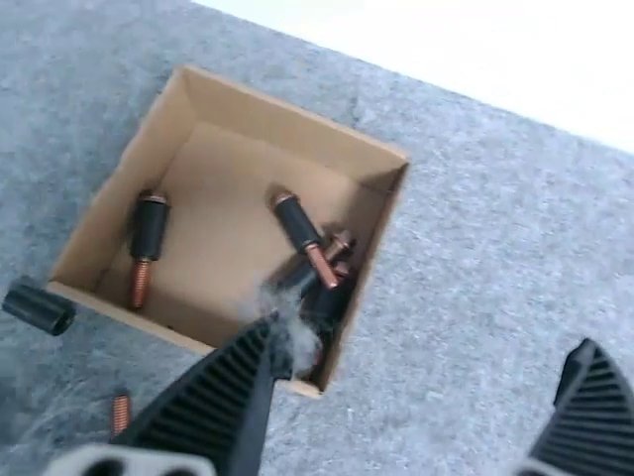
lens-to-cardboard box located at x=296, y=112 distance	11.0 inches
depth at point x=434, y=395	11.1 inches
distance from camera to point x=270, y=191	12.3 inches
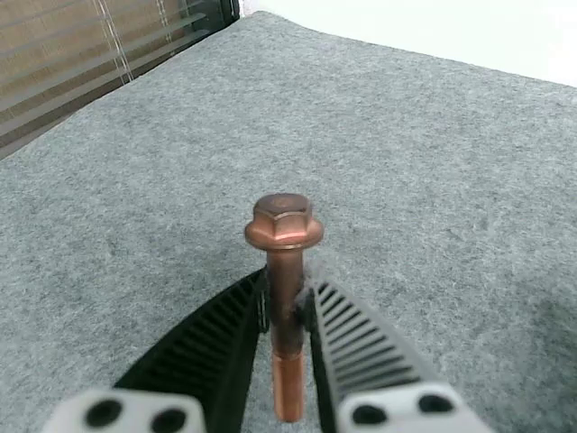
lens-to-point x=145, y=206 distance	13.2 inches
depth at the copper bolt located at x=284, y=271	4.4 inches
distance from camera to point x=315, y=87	17.0 inches
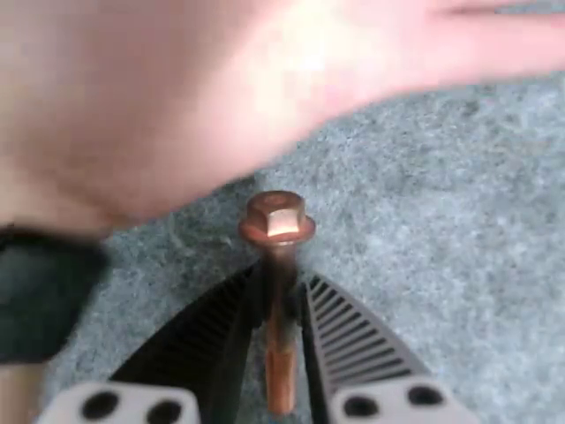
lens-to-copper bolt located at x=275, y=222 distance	4.0 inches
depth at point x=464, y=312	4.7 inches
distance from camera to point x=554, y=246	4.6 inches
